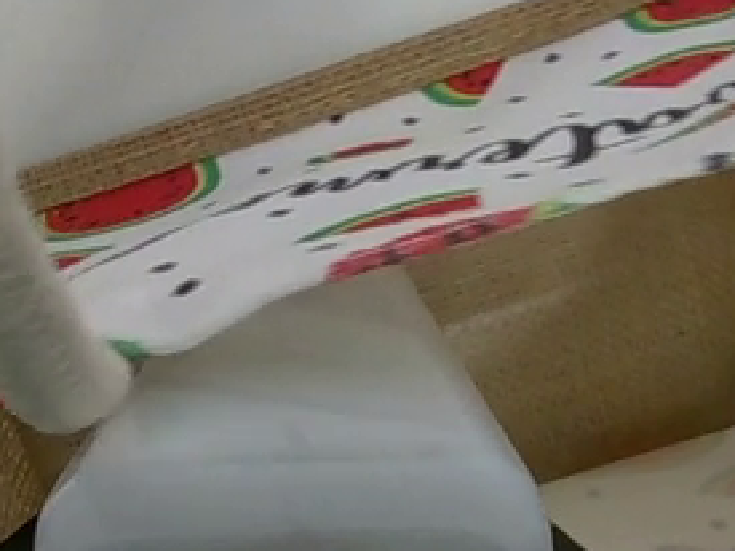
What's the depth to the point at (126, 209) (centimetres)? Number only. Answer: 23.6
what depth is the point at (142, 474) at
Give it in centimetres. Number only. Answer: 9.1
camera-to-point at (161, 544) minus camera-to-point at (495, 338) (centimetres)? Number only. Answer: -18.6
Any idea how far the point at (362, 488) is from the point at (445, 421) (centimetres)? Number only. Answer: 1.4
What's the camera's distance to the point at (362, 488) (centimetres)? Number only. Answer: 9.2
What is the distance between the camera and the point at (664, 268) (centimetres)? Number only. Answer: 27.7
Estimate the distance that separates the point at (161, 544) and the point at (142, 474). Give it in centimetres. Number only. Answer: 0.6
